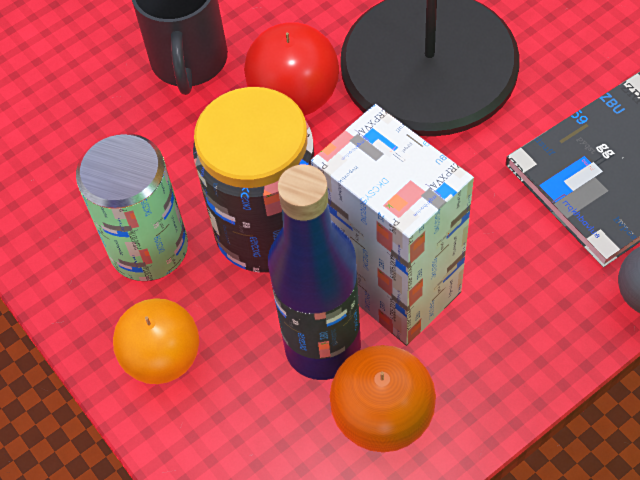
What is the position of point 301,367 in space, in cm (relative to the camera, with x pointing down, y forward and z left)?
(9.7, 87.9, 1.4)

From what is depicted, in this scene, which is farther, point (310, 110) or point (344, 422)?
point (310, 110)

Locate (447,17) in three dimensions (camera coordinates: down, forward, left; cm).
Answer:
(-20.0, 103.9, -11.5)

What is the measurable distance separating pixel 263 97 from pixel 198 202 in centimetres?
15.6

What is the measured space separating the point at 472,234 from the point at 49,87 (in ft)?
1.333

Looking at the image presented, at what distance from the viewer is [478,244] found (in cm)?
94.1

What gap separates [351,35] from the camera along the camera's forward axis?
3.396ft

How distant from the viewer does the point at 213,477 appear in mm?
855

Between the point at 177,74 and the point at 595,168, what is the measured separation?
0.357 m

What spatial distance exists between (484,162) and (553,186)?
0.213 ft

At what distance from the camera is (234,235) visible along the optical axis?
2.919 ft

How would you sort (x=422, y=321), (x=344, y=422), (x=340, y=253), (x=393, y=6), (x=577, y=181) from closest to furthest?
(x=340, y=253)
(x=344, y=422)
(x=422, y=321)
(x=577, y=181)
(x=393, y=6)

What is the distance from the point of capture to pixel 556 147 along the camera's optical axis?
968 mm

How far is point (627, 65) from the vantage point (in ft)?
3.358

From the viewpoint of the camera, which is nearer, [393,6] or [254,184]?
[254,184]

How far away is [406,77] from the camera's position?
1.008m

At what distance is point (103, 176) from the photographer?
0.848m
